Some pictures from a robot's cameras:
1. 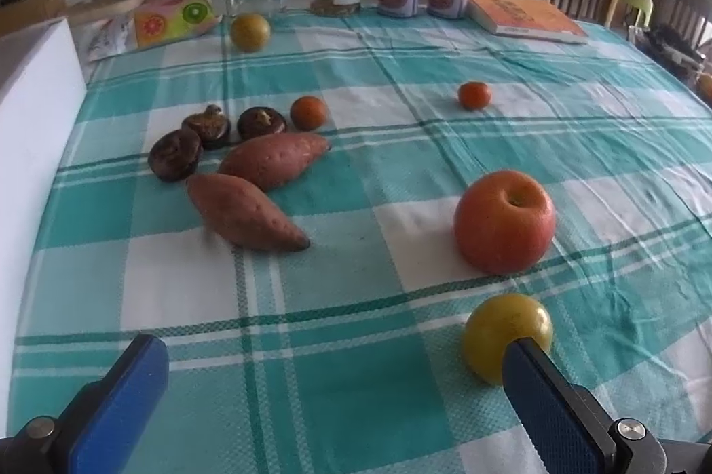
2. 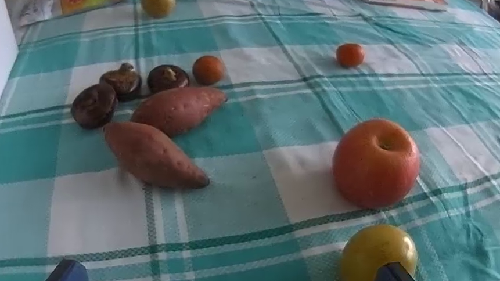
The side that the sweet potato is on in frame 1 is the left.
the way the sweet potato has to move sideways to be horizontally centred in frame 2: right.
